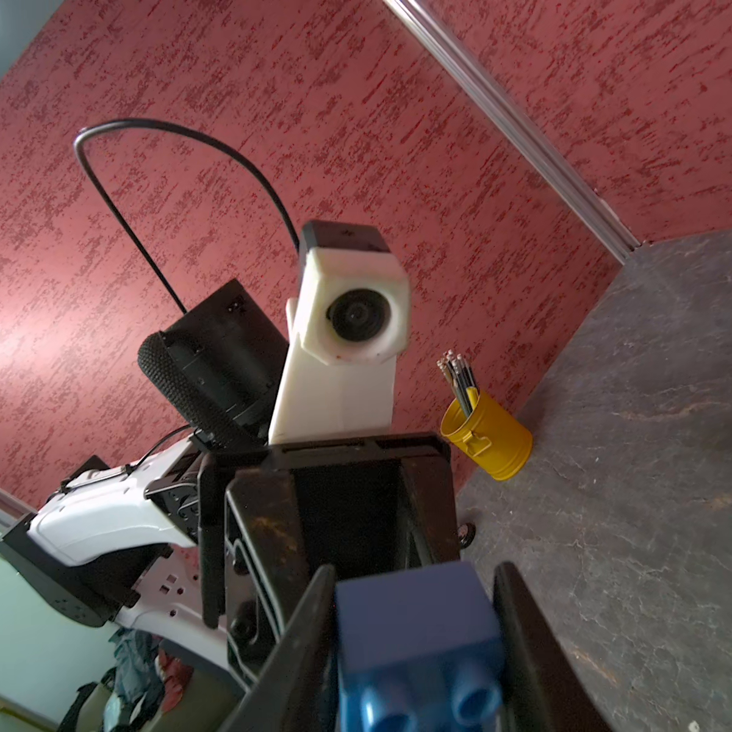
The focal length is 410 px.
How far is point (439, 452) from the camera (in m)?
0.17
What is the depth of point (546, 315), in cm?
80.5
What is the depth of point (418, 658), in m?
0.07
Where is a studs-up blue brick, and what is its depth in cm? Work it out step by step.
Location: (420, 659)
Endpoints: (338, 650), (502, 645)
Apparent size = √((502 - 338)² + (650 - 645)²) = 164 px
Real size ≈ 2.9 cm
Depth = focal length · real size / apparent size = 410 · 2.9 / 164 = 7.2 cm
